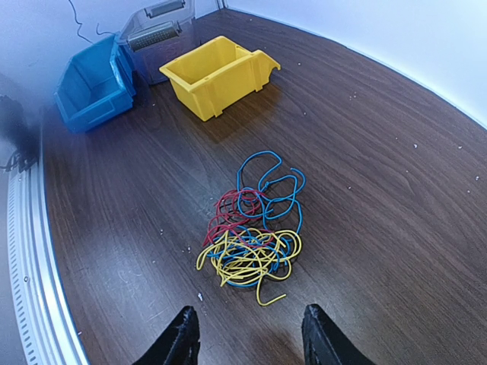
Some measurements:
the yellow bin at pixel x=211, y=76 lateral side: Left.
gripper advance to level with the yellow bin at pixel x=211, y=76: 33.3cm.
